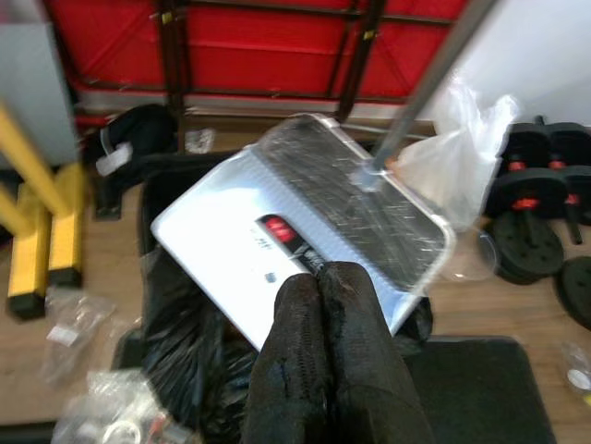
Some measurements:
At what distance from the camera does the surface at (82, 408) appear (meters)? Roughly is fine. 0.66m.
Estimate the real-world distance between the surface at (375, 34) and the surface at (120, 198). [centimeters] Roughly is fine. 71cm.
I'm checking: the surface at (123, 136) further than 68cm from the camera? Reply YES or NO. YES.
